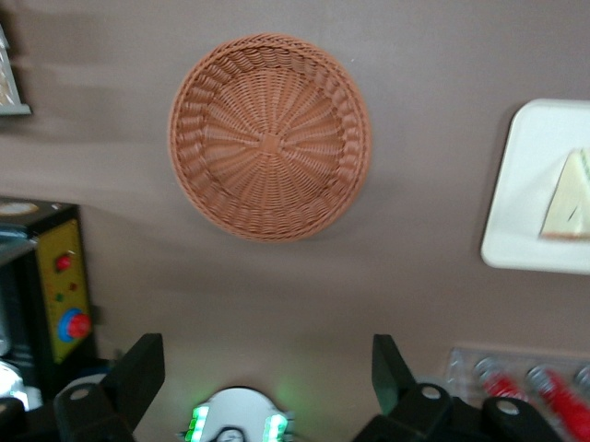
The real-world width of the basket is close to 11.3 inches.
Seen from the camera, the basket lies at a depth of 21.3 inches.
